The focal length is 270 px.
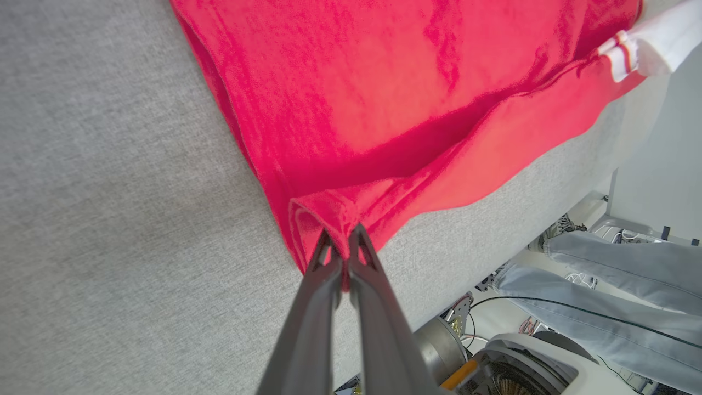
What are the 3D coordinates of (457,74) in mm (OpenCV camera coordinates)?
(72, -89, 177)

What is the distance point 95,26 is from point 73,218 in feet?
0.26

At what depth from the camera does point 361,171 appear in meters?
0.16

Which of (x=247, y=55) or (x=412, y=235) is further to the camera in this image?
(x=412, y=235)

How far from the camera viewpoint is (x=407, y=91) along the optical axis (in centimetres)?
16.4

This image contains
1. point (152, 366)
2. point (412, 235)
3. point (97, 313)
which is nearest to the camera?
point (97, 313)

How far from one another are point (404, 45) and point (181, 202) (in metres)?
0.15

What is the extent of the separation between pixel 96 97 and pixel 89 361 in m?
0.13

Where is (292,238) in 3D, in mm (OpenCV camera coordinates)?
(-33, 17, 153)

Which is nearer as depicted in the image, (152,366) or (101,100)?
(101,100)

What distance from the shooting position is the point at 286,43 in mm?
127

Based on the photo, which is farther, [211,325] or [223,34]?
[211,325]

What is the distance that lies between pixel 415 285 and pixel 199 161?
7.29 inches

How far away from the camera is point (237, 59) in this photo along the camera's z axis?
0.387 feet

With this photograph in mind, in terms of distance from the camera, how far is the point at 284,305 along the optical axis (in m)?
0.18

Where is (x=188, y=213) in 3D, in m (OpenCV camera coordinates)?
(-0.080, 0.003, 0.132)

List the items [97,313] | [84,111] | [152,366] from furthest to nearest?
[152,366] → [97,313] → [84,111]

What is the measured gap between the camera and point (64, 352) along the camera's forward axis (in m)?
0.12

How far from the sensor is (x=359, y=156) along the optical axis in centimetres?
16.2

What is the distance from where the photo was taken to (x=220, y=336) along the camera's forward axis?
0.16 meters

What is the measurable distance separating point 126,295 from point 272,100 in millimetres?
120

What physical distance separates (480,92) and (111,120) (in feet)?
0.70

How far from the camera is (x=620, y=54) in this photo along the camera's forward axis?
211 mm
